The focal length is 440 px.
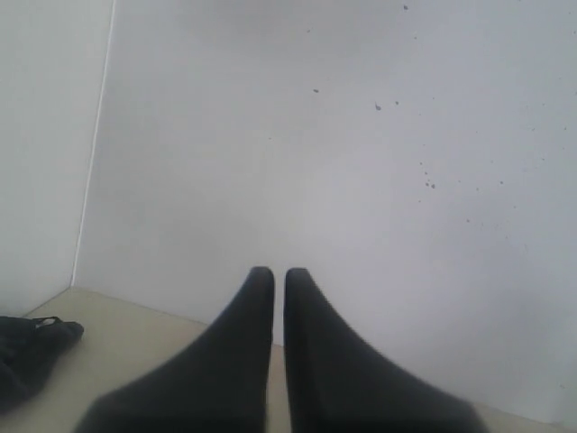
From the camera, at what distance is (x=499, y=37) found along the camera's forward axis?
592mm

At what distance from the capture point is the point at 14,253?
66.8cm

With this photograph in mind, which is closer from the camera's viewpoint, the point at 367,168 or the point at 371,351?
the point at 371,351

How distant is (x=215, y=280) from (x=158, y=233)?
0.409ft

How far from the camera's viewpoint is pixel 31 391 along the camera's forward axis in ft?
1.927

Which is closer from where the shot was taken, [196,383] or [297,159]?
[196,383]

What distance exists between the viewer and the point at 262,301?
0.309ft

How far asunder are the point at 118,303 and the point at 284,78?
1.752 feet

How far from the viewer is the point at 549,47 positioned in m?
0.583

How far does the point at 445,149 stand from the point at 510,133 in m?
0.085

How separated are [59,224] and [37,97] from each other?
0.223m

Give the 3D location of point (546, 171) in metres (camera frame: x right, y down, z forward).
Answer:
(0.356, -0.034, 0.613)

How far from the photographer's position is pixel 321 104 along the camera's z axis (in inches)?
25.73

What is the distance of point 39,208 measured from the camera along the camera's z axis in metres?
0.680

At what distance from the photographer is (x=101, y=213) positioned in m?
0.767

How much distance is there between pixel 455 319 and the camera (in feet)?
2.228

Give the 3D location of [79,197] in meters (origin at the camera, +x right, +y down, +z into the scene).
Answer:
(-0.351, 0.001, 0.758)

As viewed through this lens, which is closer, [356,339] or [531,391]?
[356,339]

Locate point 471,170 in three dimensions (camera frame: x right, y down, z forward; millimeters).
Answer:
(262, -38, 631)

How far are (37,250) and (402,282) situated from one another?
575 millimetres

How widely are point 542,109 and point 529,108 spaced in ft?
0.052
